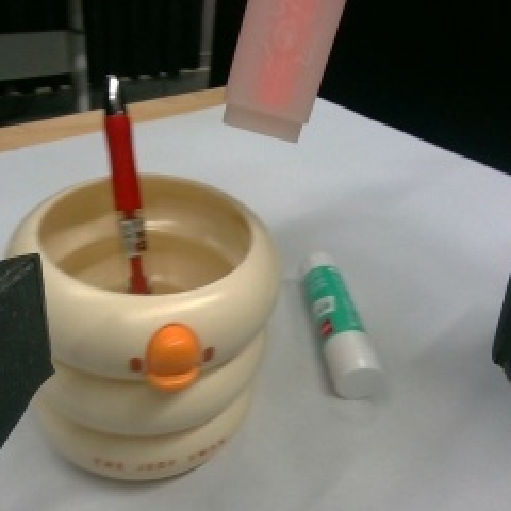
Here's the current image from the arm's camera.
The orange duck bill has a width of 1.7cm.
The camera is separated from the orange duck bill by 13.9cm.
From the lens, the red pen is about 19.0cm away.
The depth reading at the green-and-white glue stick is 25.1cm.
